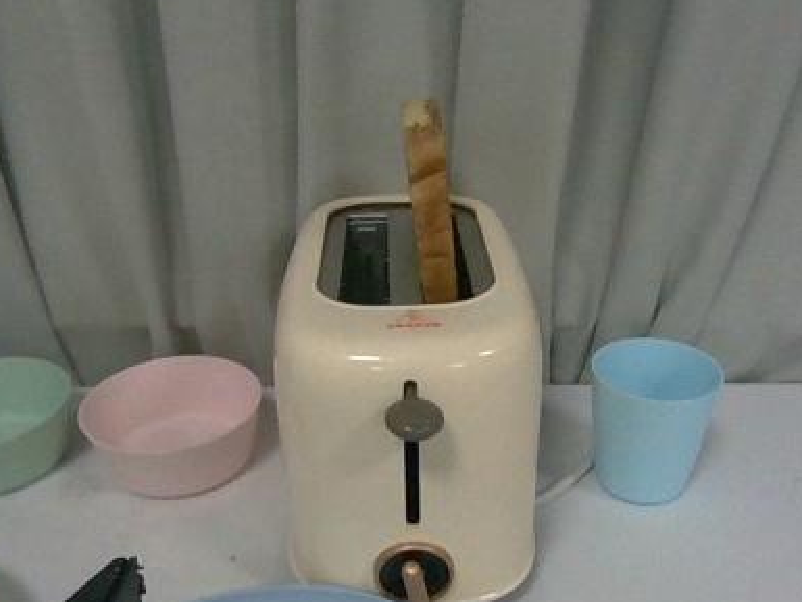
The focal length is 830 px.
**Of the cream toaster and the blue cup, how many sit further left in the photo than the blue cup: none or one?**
One.

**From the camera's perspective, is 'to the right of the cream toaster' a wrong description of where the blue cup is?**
No.

